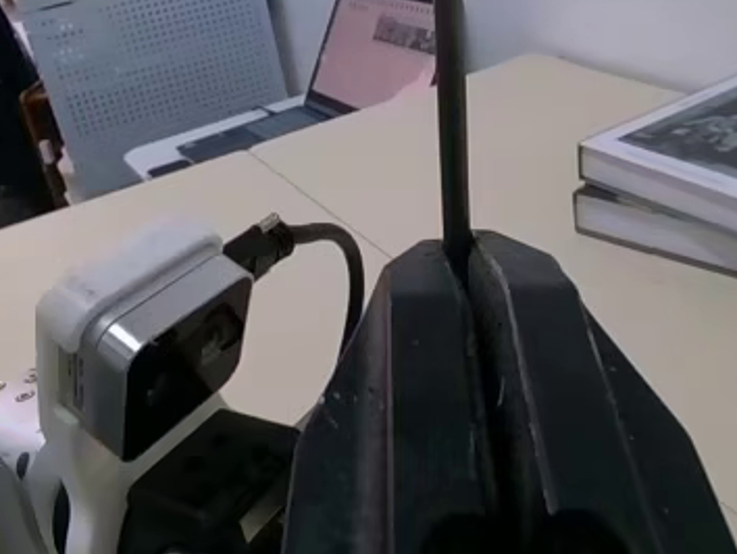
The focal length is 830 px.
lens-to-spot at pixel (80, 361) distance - 0.20 metres.
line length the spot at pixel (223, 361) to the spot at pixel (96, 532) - 0.06 metres.
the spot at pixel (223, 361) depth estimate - 0.23 metres.
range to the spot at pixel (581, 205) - 0.58 metres.
